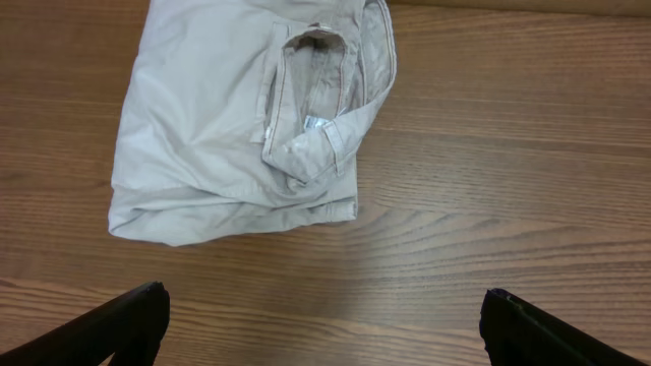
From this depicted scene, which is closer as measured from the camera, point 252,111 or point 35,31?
point 252,111

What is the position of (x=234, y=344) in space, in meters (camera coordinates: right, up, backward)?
(-0.098, -0.170, -0.348)

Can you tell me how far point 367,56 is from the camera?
13.35 inches

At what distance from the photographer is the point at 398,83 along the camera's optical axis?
39.1 cm

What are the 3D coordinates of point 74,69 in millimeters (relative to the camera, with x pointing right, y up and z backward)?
(-322, 146, -417)

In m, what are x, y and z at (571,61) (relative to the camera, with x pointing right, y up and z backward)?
(0.288, 0.145, -0.386)

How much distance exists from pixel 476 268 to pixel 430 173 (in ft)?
0.370

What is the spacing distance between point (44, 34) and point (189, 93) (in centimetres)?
26.2

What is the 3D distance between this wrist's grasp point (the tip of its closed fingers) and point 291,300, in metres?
0.276

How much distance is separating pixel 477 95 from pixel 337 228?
0.739 ft

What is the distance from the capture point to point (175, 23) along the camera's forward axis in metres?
0.342

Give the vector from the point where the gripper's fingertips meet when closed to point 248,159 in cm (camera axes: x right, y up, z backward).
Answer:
(-7.8, 5.9, -23.8)

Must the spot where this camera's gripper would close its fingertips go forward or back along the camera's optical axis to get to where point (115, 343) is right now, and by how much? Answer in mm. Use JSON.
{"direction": "back", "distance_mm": 23}

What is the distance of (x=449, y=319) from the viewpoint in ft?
1.121

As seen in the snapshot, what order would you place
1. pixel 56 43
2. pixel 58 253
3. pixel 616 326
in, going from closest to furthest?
pixel 616 326 < pixel 58 253 < pixel 56 43

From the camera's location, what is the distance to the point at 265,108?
13.85 inches

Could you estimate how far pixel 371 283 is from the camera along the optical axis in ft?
1.155

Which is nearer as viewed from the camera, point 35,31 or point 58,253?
point 58,253

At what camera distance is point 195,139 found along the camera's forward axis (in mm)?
352

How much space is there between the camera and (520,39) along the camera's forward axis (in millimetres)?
394

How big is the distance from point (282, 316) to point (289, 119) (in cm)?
20.6

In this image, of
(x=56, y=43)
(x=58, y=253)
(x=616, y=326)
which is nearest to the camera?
(x=616, y=326)

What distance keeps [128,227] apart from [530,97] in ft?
1.533

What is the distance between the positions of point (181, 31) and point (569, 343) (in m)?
0.389

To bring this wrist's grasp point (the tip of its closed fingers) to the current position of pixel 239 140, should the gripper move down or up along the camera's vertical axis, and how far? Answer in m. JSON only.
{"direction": "up", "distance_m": 0.079}

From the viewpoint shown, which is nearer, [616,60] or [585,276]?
[585,276]

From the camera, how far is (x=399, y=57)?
39.7 centimetres
